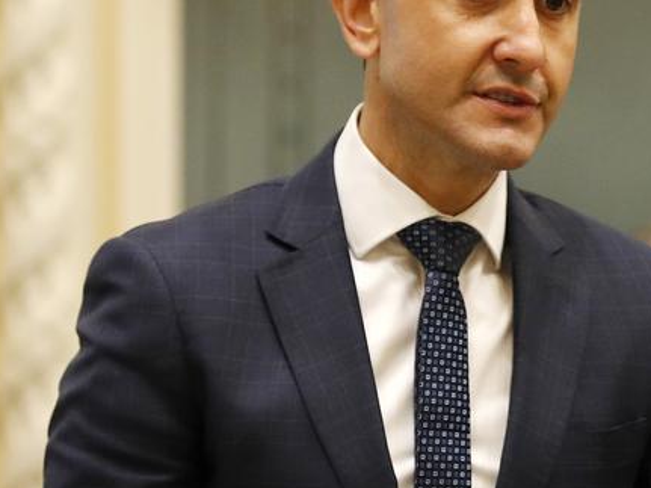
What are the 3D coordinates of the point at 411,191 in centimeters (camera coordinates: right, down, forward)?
(7, -4, 372)

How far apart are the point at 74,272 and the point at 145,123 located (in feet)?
3.33

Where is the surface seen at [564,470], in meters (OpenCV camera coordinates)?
(0.19, 0.18, 3.61)

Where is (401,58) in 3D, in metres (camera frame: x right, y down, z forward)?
(0.06, -0.15, 3.62)

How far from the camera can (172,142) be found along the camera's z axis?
8309 millimetres

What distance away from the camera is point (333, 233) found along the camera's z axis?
3.70 meters

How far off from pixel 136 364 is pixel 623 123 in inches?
228

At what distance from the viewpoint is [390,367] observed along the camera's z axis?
3651mm

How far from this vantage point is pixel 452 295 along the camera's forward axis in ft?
12.1

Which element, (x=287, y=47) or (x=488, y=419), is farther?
(x=287, y=47)

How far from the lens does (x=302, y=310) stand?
142 inches

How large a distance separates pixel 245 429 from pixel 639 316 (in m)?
0.46

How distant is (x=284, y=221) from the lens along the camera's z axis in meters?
3.72

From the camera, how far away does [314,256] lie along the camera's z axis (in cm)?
367

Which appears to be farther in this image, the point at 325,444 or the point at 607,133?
the point at 607,133

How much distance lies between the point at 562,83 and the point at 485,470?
323mm

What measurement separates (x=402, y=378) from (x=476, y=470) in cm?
10

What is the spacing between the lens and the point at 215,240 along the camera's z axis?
12.0 ft

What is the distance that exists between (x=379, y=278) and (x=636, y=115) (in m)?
5.54

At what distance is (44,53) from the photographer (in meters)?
7.16

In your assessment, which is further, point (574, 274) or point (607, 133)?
point (607, 133)
